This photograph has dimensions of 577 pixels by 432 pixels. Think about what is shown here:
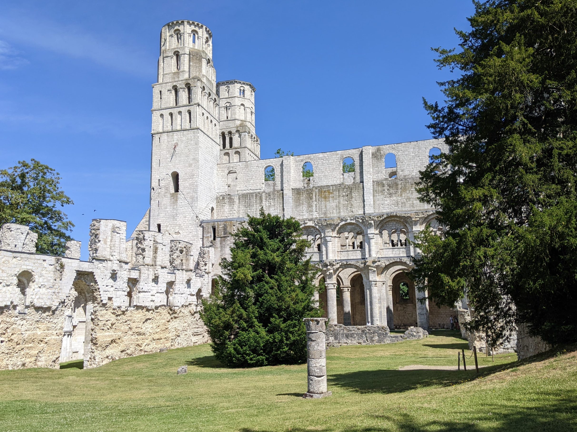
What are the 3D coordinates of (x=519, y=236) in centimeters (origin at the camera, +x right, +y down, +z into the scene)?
(495, 44, 1108)

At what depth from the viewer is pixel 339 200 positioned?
38109mm

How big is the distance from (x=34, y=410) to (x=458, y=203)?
1098 cm

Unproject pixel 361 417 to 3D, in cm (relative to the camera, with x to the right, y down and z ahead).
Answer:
(127, 349, 893)

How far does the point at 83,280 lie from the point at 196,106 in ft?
70.1

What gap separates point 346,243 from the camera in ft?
129

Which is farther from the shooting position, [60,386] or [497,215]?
[60,386]

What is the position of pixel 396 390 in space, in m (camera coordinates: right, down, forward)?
(2.53, 4.09, 12.13)

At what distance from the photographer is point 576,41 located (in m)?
11.9

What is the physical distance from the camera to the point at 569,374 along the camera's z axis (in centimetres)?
919

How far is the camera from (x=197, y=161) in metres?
39.6

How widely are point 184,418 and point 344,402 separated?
11.0 ft

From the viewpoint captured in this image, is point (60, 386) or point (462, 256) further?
point (60, 386)

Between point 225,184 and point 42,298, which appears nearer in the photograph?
point 42,298

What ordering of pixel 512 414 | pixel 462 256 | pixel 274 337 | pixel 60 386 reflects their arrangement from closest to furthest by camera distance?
pixel 512 414, pixel 462 256, pixel 60 386, pixel 274 337

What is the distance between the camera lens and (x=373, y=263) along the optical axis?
3543 cm

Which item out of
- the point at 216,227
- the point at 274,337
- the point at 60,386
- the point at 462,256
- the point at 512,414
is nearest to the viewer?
the point at 512,414

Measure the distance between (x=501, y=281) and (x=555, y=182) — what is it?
8.50 ft

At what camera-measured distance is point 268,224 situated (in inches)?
857

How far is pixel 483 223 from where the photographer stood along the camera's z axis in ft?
38.7

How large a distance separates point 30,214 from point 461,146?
1034 inches

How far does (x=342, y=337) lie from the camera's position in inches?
1116

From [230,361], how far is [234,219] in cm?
1901
